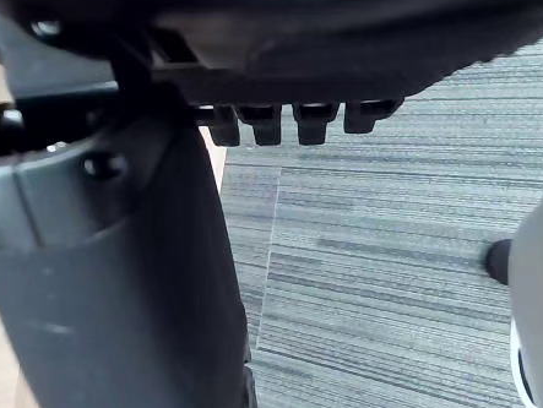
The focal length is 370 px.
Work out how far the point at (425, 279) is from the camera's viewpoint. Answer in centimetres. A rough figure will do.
Roughly 56 cm
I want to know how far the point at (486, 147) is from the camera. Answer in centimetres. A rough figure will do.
Roughly 55 cm
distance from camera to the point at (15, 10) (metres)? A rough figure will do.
Roughly 0.04 m
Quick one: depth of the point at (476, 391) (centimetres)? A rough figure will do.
Roughly 52 cm
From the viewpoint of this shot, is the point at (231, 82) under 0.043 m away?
No
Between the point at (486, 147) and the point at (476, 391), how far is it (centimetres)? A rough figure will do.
Roughly 35 cm
